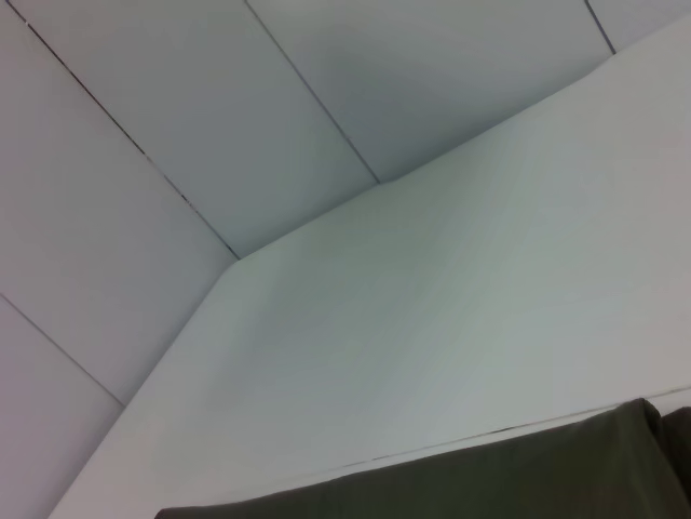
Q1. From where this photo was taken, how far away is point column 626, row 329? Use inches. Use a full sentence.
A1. Relative to the camera, point column 626, row 329 sits at a depth of 17.9 in.

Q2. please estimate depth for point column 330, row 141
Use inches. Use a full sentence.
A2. Point column 330, row 141 sits 41.8 in from the camera.

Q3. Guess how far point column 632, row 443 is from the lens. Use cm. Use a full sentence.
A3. Seen from the camera, point column 632, row 443 lies at a depth of 36.9 cm.

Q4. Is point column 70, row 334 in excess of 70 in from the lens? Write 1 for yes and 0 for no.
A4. 0

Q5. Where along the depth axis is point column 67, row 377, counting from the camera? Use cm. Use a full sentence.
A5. Point column 67, row 377 appears at a camera distance of 100.1 cm.

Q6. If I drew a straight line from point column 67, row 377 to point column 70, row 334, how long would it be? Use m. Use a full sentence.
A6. A straight line from point column 67, row 377 to point column 70, row 334 would be 0.067 m long.

